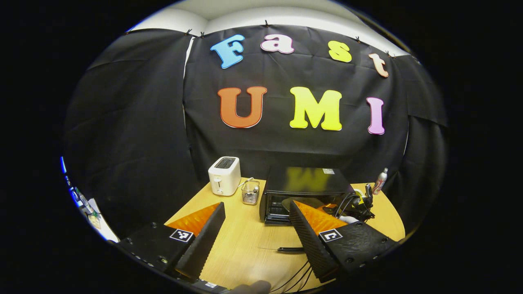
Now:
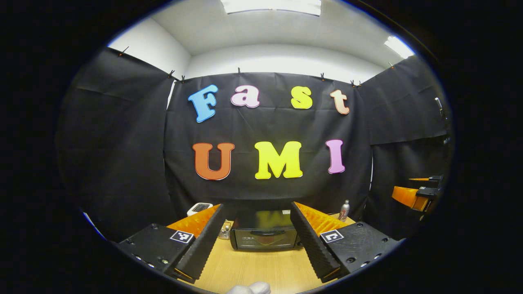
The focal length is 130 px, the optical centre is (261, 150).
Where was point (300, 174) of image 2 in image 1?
[339, 127]
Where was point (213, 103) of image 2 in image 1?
[240, 49]
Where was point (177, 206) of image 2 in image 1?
[199, 162]
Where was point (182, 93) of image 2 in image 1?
[203, 46]
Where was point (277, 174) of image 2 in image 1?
[314, 124]
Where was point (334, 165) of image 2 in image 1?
[374, 125]
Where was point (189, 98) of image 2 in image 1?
[212, 48]
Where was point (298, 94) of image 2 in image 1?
[336, 48]
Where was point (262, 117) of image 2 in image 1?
[297, 63]
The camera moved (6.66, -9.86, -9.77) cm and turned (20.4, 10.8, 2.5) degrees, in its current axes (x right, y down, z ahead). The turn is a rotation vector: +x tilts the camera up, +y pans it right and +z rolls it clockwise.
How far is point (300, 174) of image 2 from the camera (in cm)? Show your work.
Same point in image 1: (339, 127)
Lens distortion: too large to triangulate
Estimated depth ~ 89.9 cm
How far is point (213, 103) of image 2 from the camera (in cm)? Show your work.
Same point in image 1: (240, 49)
Lens distortion: too large to triangulate
Estimated depth ~ 90.7 cm
